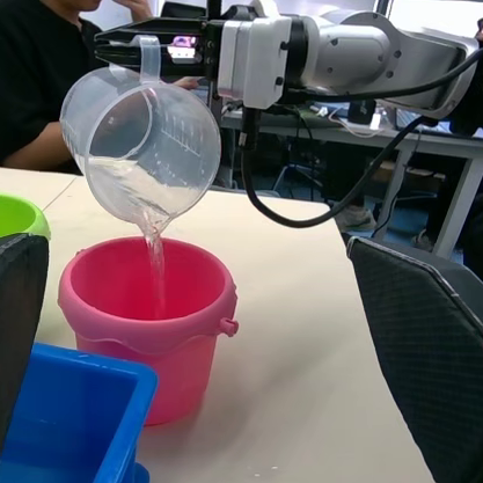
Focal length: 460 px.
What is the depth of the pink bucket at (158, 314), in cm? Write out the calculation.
Actual size: about 12.2 cm
Endpoints: (95, 245), (209, 371)
Apparent size = sqrt((209 - 95)^2 + (371 - 245)^2) = 170 px
Depth = focal length * actual size / apparent size = 460 * 12.2 / 170 = 33.0 cm
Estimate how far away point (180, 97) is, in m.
0.291
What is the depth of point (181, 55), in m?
0.317
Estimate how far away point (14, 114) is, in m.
0.929
